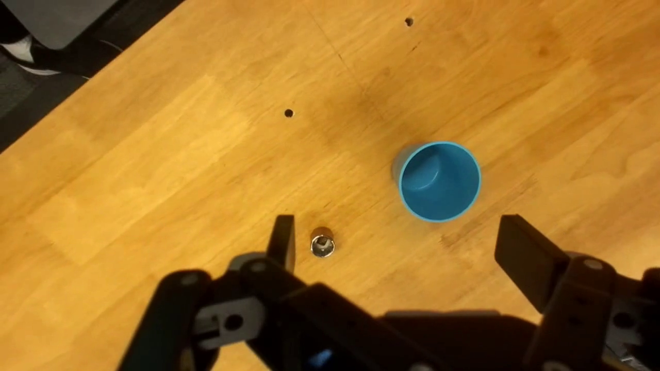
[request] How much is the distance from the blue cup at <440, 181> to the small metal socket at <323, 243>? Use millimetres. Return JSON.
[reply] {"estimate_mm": 147}
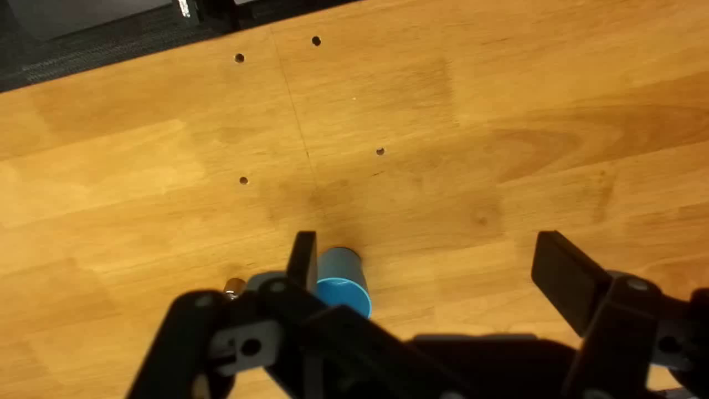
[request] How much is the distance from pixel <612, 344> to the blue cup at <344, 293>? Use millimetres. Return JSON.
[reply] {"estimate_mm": 419}
